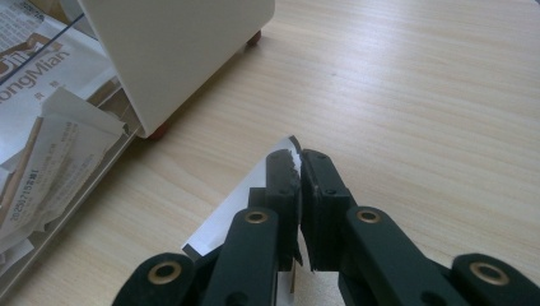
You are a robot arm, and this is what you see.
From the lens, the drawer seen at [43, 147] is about 10.2 centimeters away.
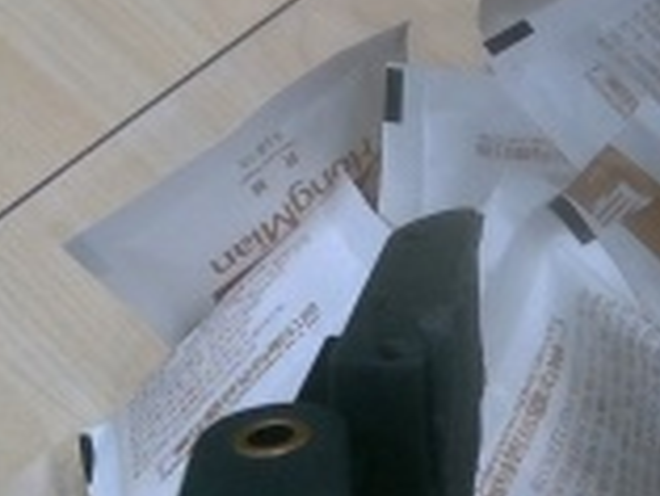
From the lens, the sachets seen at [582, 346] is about 12.2 centimeters away.
